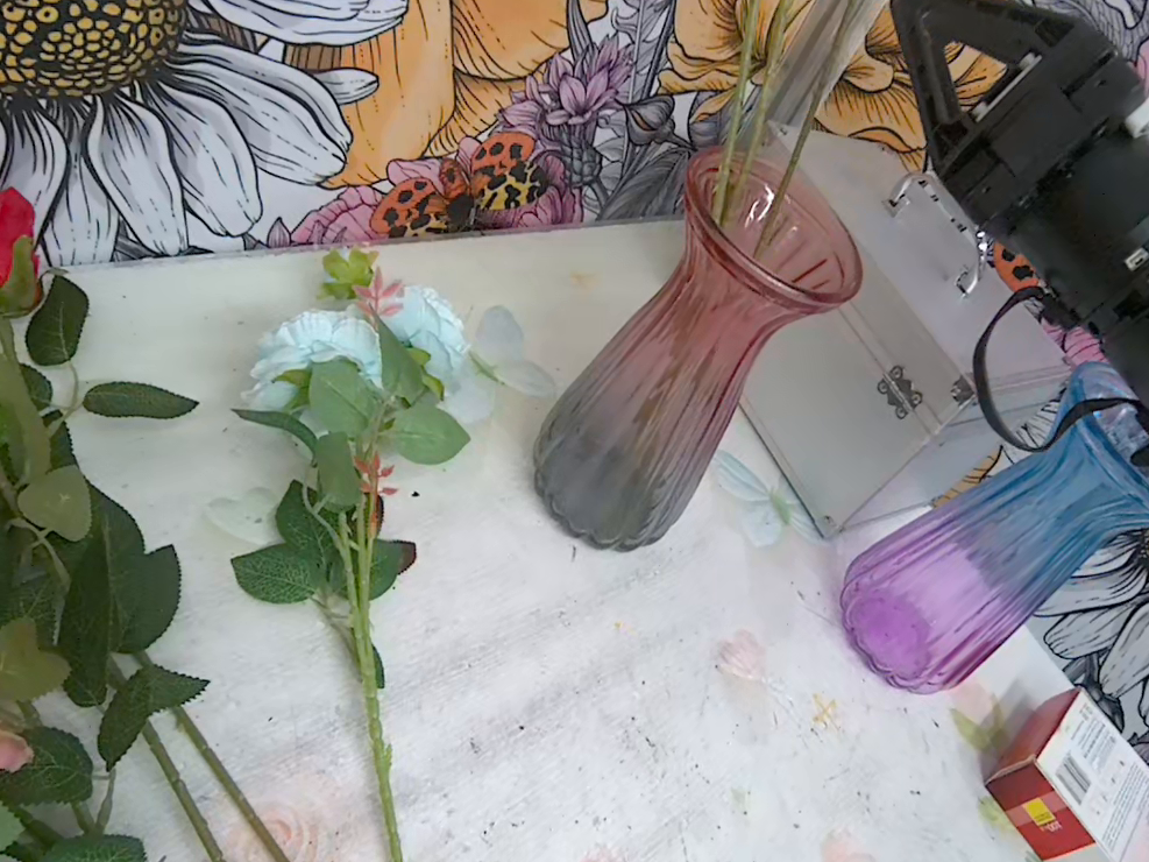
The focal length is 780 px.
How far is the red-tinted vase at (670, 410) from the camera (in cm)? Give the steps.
True size ~ 22.7 cm
Opposite edges: (596, 544), (800, 179)
Size in the image = sqrt((800 - 596)**2 + (544 - 179)**2) = 418 px
Depth = focal length * true size / size in the image = 780 * 22.7 / 418 = 42.4 cm
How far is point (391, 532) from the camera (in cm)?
44.1
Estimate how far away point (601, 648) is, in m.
0.462
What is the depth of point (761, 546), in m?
0.572
